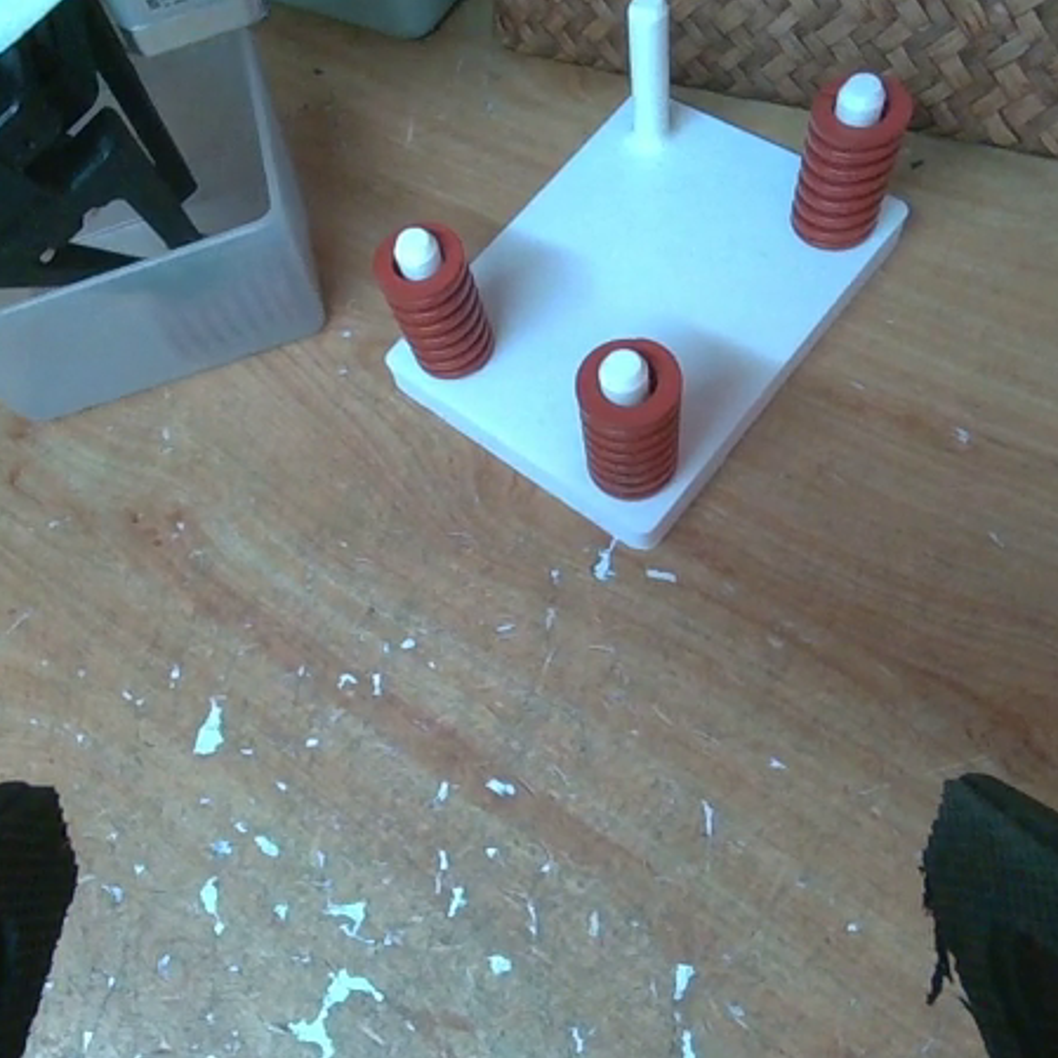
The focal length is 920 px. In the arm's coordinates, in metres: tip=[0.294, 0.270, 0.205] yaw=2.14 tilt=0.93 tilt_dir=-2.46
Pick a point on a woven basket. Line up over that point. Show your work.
Woven basket: at (1045, 50)
Going straight down, the gripper lands at: (609, 907)
Offset right in the picture ≈ 0.159 m
Offset up in the picture ≈ 0.251 m
Picture right, in the arm's axes = (cos(yaw), sin(yaw)) = (cos(2.14), sin(2.14)) = (-0.539, 0.842)
Picture up, in the arm's axes = (-sin(yaw), cos(yaw)) = (-0.842, -0.539)
Move = offset right × picture right + offset up × picture up = 0.159 × (-0.539, 0.842) + 0.251 × (-0.842, -0.539) = (-0.297, -0.001) m
New position = tip + move = (0.294, 0.270) + (-0.297, -0.001) = (-0.003, 0.269) m
Length of the move = √((-0.297)² + (-0.001)²) = 0.297 m
Already lined up (within 0.02 m)? 0.297 ≥ 0.02, so no
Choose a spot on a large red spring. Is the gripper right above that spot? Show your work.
Large red spring: at (844, 159)
Going straight down, the gripper lands at: (609, 907)
Offset right in the picture ≈ 0.089 m
Offset up in the picture ≈ 0.212 m
Picture right, in the arm's axes = (cos(yaw), sin(yaw)) = (cos(2.14), sin(2.14)) = (-0.539, 0.842)
Picture up, in the arm's axes = (-sin(yaw), cos(yaw)) = (-0.842, -0.539)
Move = offset right × picture right + offset up × picture up = 0.089 × (-0.539, 0.842) + 0.212 × (-0.842, -0.539) = (-0.226, -0.039) m
New position = tip + move = (0.294, 0.270) + (-0.226, -0.039) = (0.068, 0.231) m
Length of the move = √((-0.226)² + (-0.039)²) = 0.229 m
Lined up (within 0.02 m)? 0.229 ≥ 0.02, so no
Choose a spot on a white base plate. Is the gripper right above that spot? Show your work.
White base plate: at (663, 241)
Going straight down, the gripper lands at: (609, 907)
Offset right in the picture ≈ 0.034 m
Offset up in the picture ≈ 0.225 m
Picture right, in the arm's axes = (cos(yaw), sin(yaw)) = (cos(2.14), sin(2.14)) = (-0.539, 0.842)
Picture up, in the arm's axes = (-sin(yaw), cos(yaw)) = (-0.842, -0.539)
Move = offset right × picture right + offset up × picture up = 0.034 × (-0.539, 0.842) + 0.225 × (-0.842, -0.539) = (-0.208, -0.093) m
New position = tip + move = (0.294, 0.270) + (-0.208, -0.093) = (0.086, 0.177) m
Length of the move = √((-0.208)² + (-0.093)²) = 0.228 m
Lined up (within 0.02 m)? 0.228 ≥ 0.02, so no
